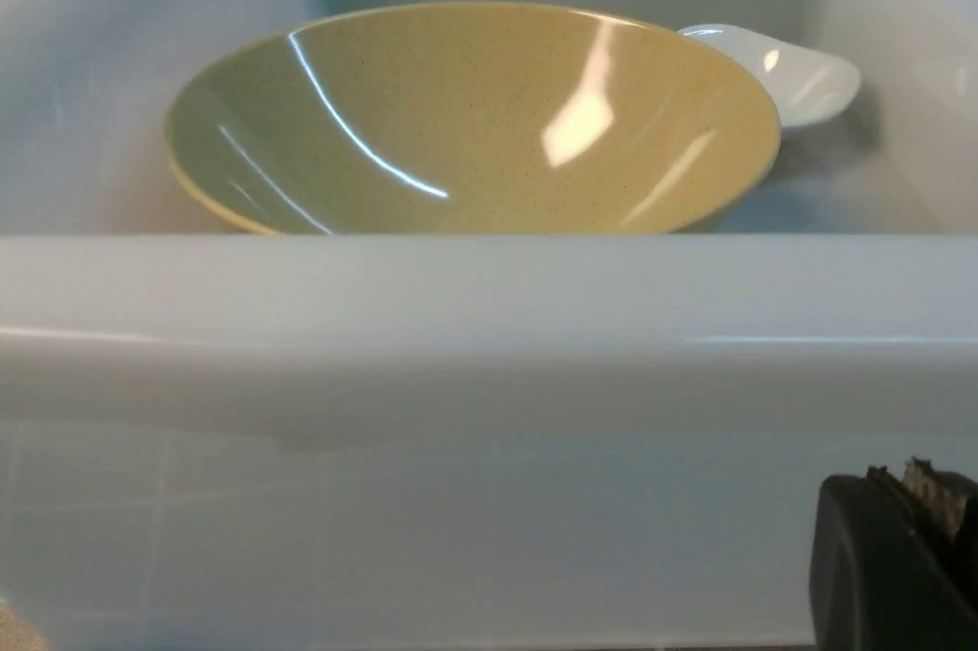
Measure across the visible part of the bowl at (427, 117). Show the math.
Physical size ≈ 22.0 cm
Edge pixels: (167, 119), (778, 117)
Size in pixels = √((778 - 167)² + (119 - 117)²) = 611 px
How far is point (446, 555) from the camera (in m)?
0.190
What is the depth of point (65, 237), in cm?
14.0
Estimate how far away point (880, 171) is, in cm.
46.7
